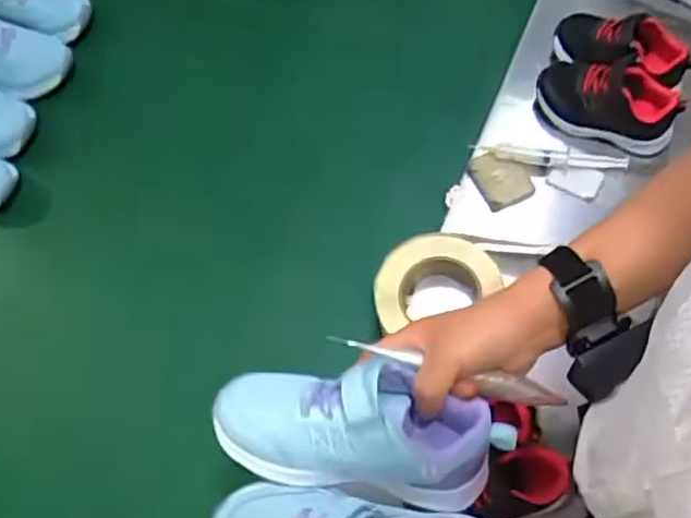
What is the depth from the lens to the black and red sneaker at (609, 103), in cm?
73.6
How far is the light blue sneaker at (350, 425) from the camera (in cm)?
43.3
